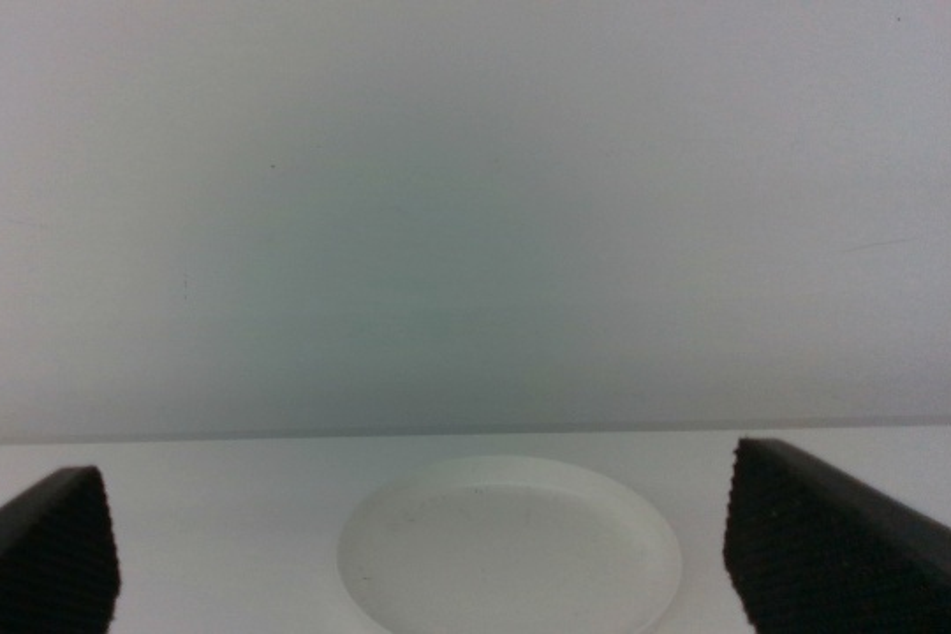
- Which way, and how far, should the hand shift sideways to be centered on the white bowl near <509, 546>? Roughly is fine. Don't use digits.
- Right by sixty-four millimetres.
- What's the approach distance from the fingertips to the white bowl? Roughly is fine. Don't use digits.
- Three hundred three millimetres.
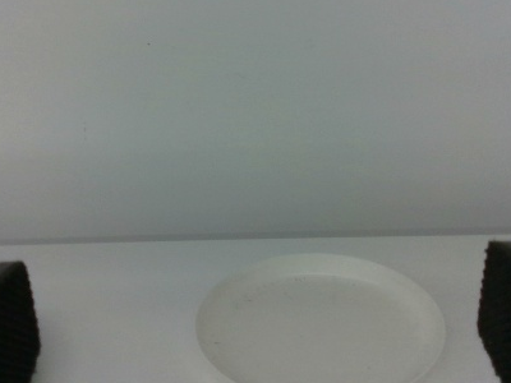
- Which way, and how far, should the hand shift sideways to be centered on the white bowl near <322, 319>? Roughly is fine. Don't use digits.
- Right by sixty-four millimetres.
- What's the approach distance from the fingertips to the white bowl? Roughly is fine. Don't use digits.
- Three hundred three millimetres.
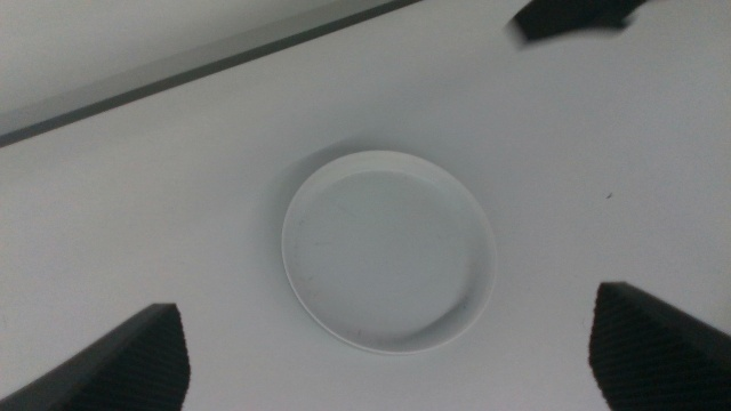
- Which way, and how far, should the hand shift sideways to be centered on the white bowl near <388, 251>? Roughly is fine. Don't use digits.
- Right by seventeen millimetres.
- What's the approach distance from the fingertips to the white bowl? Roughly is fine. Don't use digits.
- Three hundred ten millimetres.
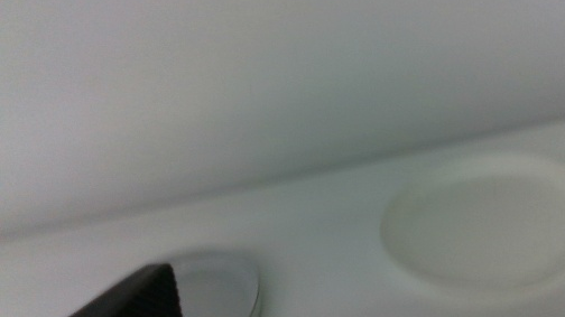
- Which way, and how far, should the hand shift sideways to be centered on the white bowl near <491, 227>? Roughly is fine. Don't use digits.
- Right by one hundred fourteen millimetres.
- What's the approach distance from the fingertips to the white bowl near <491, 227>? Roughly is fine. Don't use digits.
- Three hundred thirteen millimetres.
